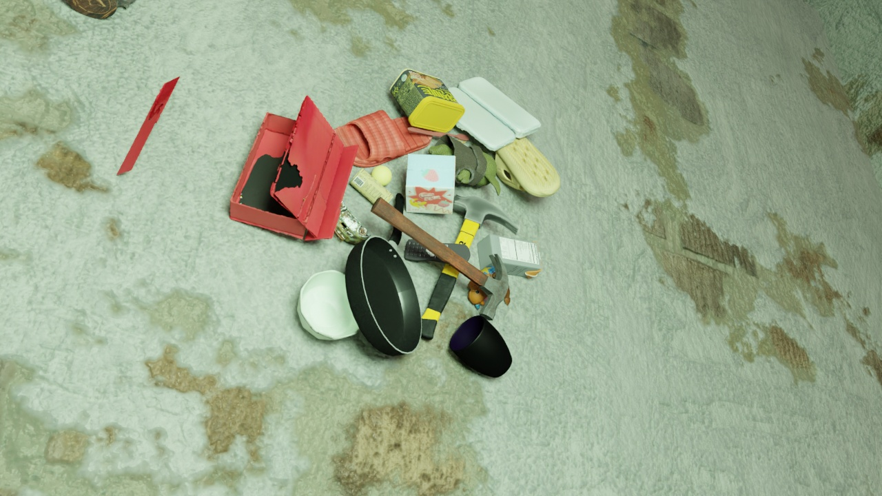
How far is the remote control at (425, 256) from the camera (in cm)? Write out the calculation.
Edges: (404, 249), (470, 256)
Actual size across the view ≈ 12.6 cm
Apparent size = √((470 − 404)² + (256 − 249)²) = 66 px
Focal length ≈ 630 px
Distance from the camera = focal length × actual size ÷ apparent size = 630 × 12.6 ÷ 66 = 120.3 cm
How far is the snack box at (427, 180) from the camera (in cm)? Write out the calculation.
Edges: (429, 154), (429, 214)
Actual size across the view ≈ 11.6 cm
Apparent size = 214 − 154 = 60 px
Distance from the camera = focal length × actual size ÷ apparent size = 630 × 11.6 ÷ 60 = 121.8 cm
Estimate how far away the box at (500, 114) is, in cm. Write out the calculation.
Edges: (451, 87), (517, 138)
Actual size across the view ≈ 18.9 cm
Apparent size = √((517 − 451)² + (138 − 87)²) = 83 px
Distance from the camera = focal length × actual size ÷ apparent size = 630 × 18.9 ÷ 83 = 143.5 cm
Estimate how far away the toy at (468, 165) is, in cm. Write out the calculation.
Edges: (427, 151), (496, 176)
Actual size across the view ≈ 15.3 cm
Apparent size = √((496 − 427)² + (176 − 151)²) = 73 px
Distance from the camera = focal length × actual size ÷ apparent size = 630 × 15.3 ÷ 73 = 132.0 cm
